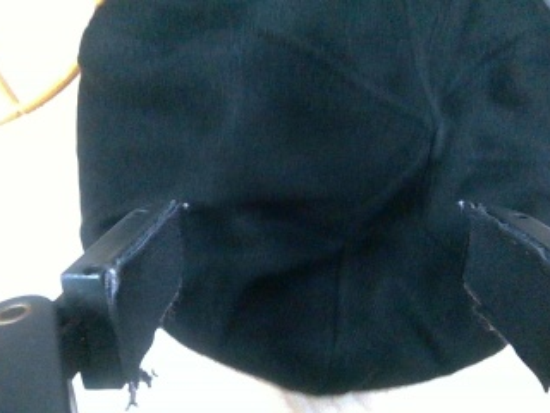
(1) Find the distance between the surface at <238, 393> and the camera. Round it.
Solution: About 7 inches
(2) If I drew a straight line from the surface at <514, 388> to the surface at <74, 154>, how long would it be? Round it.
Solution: About 10 inches
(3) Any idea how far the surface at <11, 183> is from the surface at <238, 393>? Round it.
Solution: About 6 inches
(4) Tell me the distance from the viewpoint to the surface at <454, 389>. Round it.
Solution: About 7 inches
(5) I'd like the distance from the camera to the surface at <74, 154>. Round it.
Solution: About 8 inches
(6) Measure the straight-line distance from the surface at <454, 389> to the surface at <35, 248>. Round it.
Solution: About 9 inches
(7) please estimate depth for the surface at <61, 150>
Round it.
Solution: About 8 inches
